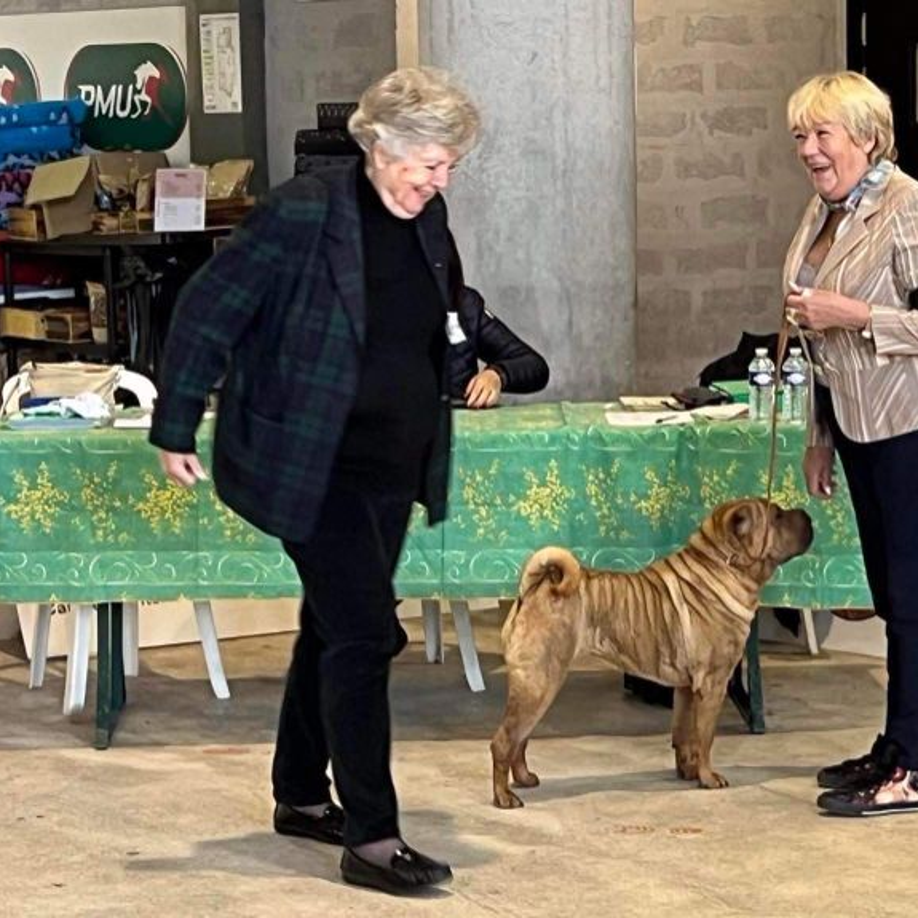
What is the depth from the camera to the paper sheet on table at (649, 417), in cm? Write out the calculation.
Edges: (605, 418), (692, 420)
Real size across the line of sight ≈ 21.2 cm
Size in pixels = sqrt((692 - 605)^2 + (420 - 418)^2) = 87 px
Focal length ≈ 2410 px
Depth = focal length * real size / size in pixels = 2410 * 21.2 / 87 = 587.3 cm
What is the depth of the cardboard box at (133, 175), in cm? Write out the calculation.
Edges: (94, 163), (169, 163)
Real size across the line of sight ≈ 34.6 cm
Size in pixels = 169 - 94 = 75 px
Depth = focal length * real size / size in pixels = 2410 * 34.6 / 75 = 1111.8 cm
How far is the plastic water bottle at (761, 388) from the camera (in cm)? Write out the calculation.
Edges: (761, 347), (761, 420)
Real size across the line of sight ≈ 17.9 cm
Size in pixels = 420 - 347 = 73 px
Depth = focal length * real size / size in pixels = 2410 * 17.9 / 73 = 590.9 cm
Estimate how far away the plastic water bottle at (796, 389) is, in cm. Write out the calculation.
Edges: (797, 346), (793, 423)
Real size across the line of sight ≈ 18.9 cm
Size in pixels = sqrt((797 - 793)^2 + (423 - 346)^2) = 77 px
Depth = focal length * real size / size in pixels = 2410 * 18.9 / 77 = 591.5 cm
